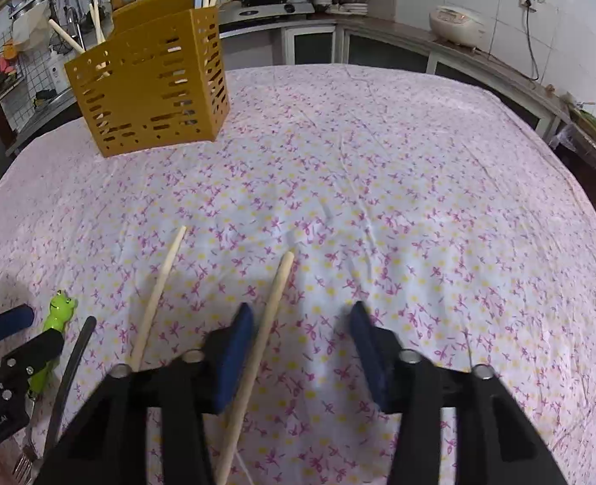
**please estimate depth for the surface at (460,376)
Options: 0.066 m | 0.031 m**
0.066 m

**The surface at (308,334) and the surface at (120,86): how much farther off is the second one?
Options: 0.031 m | 0.043 m**
0.043 m

**If you stretched a string from the surface at (158,171) straight to the surface at (460,376), how long would it be?
Options: 0.465 m | 0.133 m | 0.249 m | 0.869 m**
0.249 m

**What is the true 3D distance from the surface at (120,86) to the surface at (308,334)?
Options: 0.174 m | 0.260 m**
0.260 m

